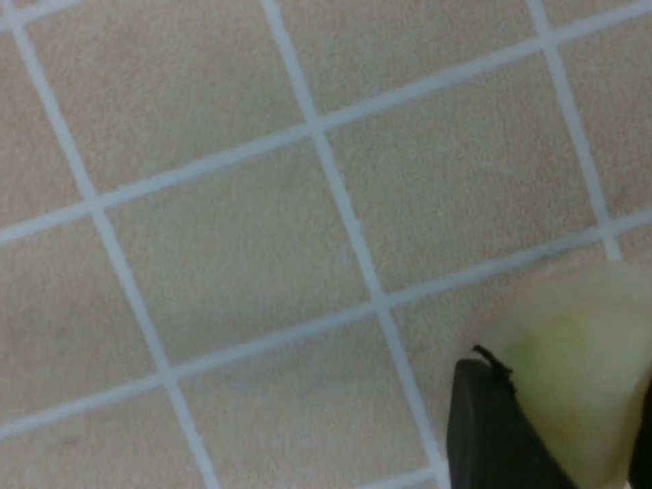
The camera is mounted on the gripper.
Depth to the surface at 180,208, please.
approx. 13.0 cm

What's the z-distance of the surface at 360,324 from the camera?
approx. 13.3 cm

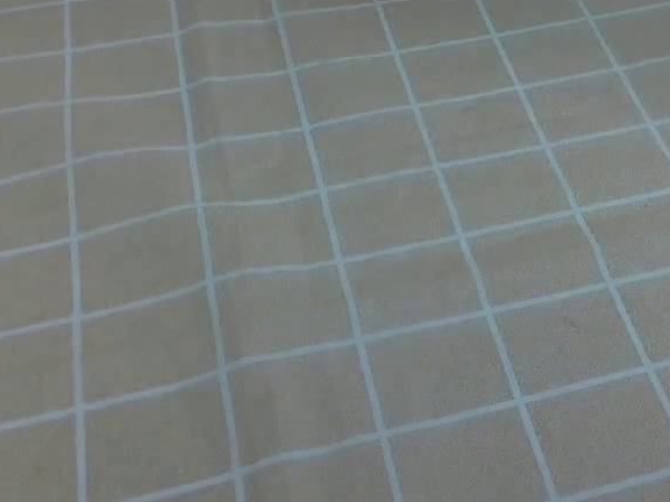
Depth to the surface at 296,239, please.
approx. 41.4 cm

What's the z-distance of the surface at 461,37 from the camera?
approx. 49.1 cm

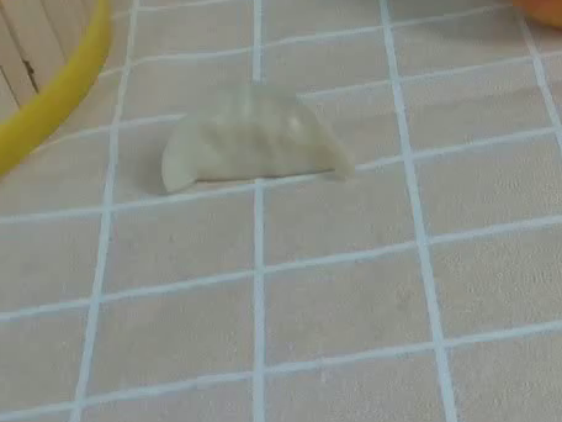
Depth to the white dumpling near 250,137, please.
approx. 36.6 cm

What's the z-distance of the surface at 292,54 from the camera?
approx. 41.0 cm

